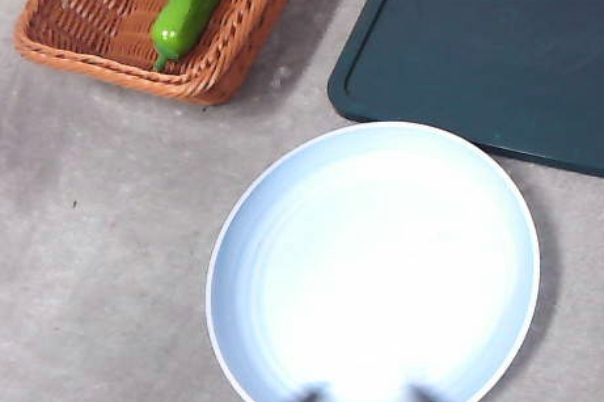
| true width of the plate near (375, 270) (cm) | 19.7 |
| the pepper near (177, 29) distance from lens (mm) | 432 |
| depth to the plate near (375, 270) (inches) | 14.4 |
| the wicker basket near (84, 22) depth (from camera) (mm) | 469 |
